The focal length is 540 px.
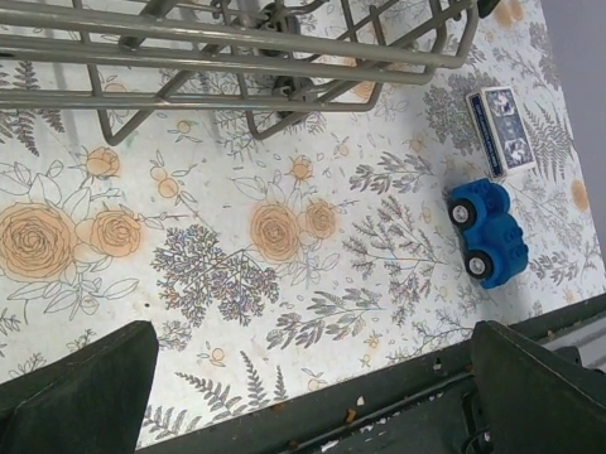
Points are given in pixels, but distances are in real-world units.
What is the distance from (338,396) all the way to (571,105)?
0.555 meters

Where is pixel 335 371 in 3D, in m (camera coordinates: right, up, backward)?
(0.022, -0.099, -0.367)

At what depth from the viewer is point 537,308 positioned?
541 millimetres

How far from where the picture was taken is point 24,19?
0.152 m

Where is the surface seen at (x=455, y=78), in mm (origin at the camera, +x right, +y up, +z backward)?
(151, 146, -540)

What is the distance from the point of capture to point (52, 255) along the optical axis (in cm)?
27.6

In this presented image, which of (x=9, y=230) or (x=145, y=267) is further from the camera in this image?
(x=145, y=267)

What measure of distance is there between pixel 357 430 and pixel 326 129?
220mm

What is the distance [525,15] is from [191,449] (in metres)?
0.634

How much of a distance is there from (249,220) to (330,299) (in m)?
0.081

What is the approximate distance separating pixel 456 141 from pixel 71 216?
1.187 feet

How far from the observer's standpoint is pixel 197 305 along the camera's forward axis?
0.317 m

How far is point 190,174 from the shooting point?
335mm

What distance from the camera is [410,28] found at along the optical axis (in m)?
0.514

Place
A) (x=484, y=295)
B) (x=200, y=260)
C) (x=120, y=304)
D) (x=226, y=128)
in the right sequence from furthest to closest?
(x=484, y=295) > (x=226, y=128) > (x=200, y=260) > (x=120, y=304)

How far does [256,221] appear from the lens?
14.06 inches

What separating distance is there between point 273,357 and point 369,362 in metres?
0.084

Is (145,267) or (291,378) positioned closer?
(145,267)

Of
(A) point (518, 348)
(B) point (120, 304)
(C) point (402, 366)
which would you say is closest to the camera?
(A) point (518, 348)

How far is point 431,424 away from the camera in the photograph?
0.409m

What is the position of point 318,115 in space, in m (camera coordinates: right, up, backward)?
(0.012, 0.083, -0.414)

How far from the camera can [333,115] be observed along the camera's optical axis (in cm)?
42.2

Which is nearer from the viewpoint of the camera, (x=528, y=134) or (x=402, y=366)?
(x=402, y=366)
